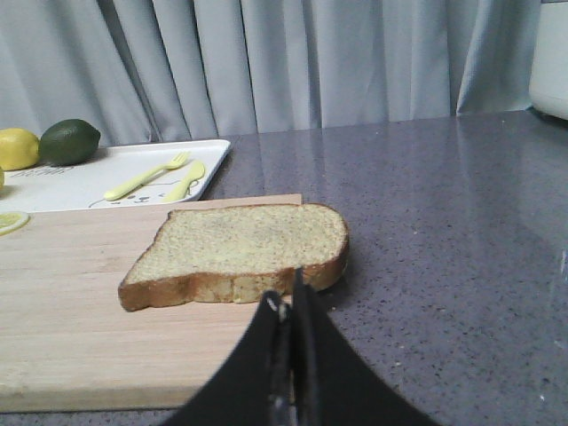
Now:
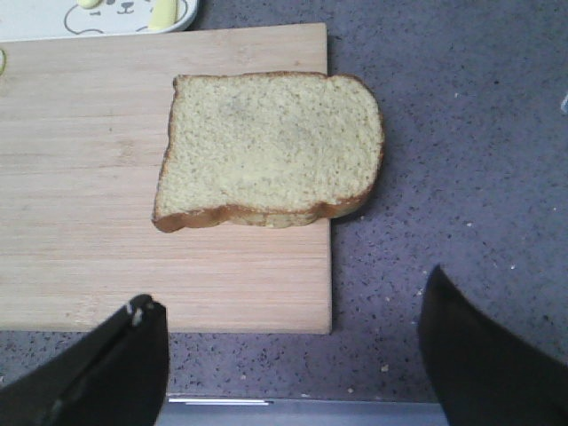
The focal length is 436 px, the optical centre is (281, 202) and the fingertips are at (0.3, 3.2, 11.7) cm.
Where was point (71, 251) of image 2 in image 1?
[23, 329]
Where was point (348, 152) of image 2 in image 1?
[315, 240]
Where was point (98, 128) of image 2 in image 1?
[91, 251]
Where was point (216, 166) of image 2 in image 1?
[193, 252]
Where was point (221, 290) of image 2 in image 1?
[174, 352]
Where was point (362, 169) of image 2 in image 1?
[328, 249]
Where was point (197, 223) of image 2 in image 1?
[163, 297]
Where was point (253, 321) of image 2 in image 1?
[204, 376]
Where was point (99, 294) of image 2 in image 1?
[38, 360]
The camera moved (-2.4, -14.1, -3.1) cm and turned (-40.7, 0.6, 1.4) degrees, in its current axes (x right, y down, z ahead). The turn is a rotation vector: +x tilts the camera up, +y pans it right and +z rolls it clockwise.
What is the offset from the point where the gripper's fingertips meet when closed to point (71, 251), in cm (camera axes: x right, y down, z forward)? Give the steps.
In image 1: (23, 329)
Lens distortion: small
Without the rotation = (23, 329) rotated by (40.7, -0.6, -1.4) degrees = (3, 11)
Disparity in y = 11 − 251 = -240 px
Pixels from centre = 11 − 202 = -191 px
Depth = (focal length × move down − pixels from centre × move ahead) / disparity = (436 × (-14.1) − (-191) × (-3.1)) / (-240) = (-6147.6 − 592.1) / (-240) = -6739.7 / (-240) = 28.1 cm
Right of the camera = (x − centre x) × depth / focal length = (71 − 281) × 28.1 / 436 = -13.5 cm
Down from the camera = (y − centre y) × depth / focal length = (251 − 202) × 28.1 / 436 = 3.2 cm
Offset = (right, down, depth) − fingertips = (-13.5, 3.2, 28.1) − (0.3, 3.2, 11.7) = (-13.8, 0.0, 16.4) cm
Between the fingers? no
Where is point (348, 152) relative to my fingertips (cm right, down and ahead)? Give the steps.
In image 1: (315, 240)
Lens distortion: small
Without the rotation = (315, 240) rotated by (40.7, -0.6, -1.4) degrees = (314, -112)
Disparity in y = -112 − 152 = -264 px
Pixels from centre = -112 − 202 = -314 px
Depth = (focal length × move down − pixels from centre × move ahead) / disparity = (436 × (-14.1) − (-314) × (-3.1)) / (-264) = (-6147.6 − 973.4) / (-264) = -7121 / (-264) = 27.0 cm
Right of the camera = (x − centre x) × depth / focal length = (348 − 281) × 27.0 / 436 = 4.1 cm
Down from the camera = (y − centre y) × depth / focal length = (152 − 202) × 27.0 / 436 = -3.1 cm
Offset = (right, down, depth) − fingertips = (4.1, -3.1, 27.0) − (0.3, 3.2, 11.7) = (3.8, -6.3, 15.3) cm
Between the fingers? no
